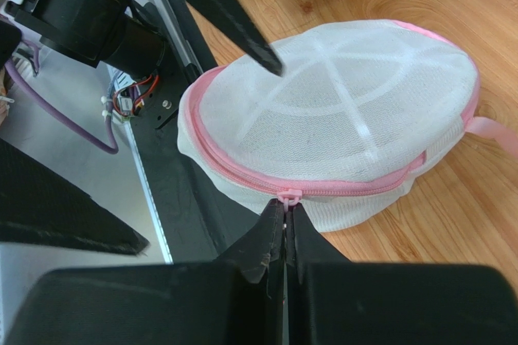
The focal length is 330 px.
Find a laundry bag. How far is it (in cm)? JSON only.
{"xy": [323, 137], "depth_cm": 14.7}
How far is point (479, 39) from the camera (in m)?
0.248
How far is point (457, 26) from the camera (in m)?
0.258
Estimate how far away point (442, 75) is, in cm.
15.6
